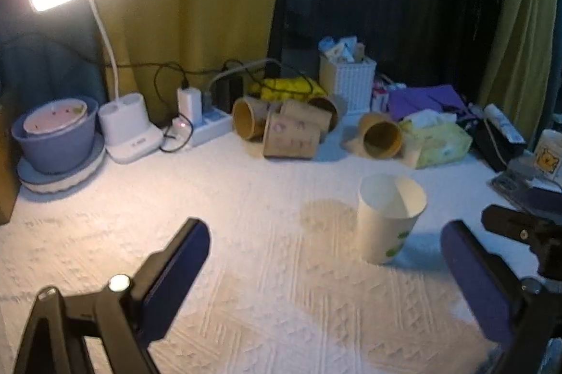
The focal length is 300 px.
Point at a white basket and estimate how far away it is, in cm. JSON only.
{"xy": [350, 82], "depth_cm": 60.8}
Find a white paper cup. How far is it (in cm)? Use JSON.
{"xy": [393, 203], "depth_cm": 31.8}
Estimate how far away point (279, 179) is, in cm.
42.4
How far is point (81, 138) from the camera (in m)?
0.328
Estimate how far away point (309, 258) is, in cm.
30.6
